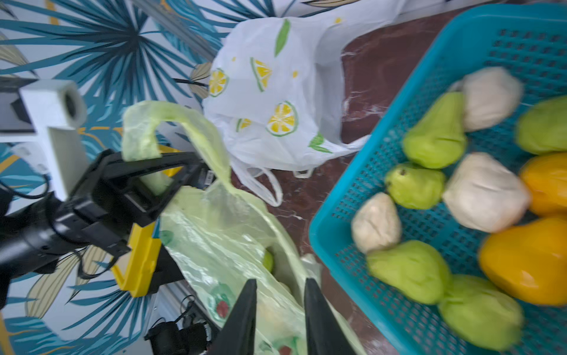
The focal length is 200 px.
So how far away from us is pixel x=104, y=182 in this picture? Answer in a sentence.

Measured from the camera, pixel x=104, y=182 is 7.0 in away.

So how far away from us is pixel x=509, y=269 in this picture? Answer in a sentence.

Measured from the camera, pixel x=509, y=269 is 8.0 in away.

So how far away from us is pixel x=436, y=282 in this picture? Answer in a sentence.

Measured from the camera, pixel x=436, y=282 is 9.1 in away.

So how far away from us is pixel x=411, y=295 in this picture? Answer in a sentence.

Measured from the camera, pixel x=411, y=295 is 9.7 in away.

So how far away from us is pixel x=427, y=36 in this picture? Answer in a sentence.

Measured from the camera, pixel x=427, y=36 is 14.0 in away.

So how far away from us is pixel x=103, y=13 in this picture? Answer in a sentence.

Measured from the camera, pixel x=103, y=13 is 20.0 in away.

